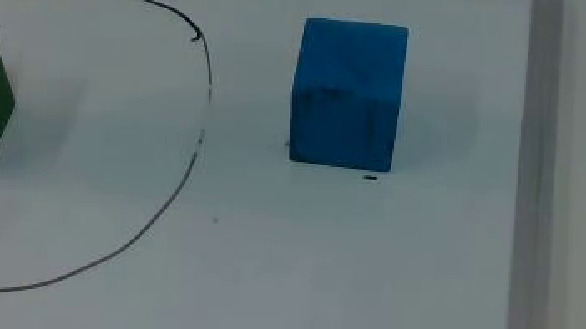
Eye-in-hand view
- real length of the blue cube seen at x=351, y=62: 68 millimeters.
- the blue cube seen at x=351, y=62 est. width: 47 millimeters.
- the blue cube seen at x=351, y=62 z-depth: 459 millimeters.
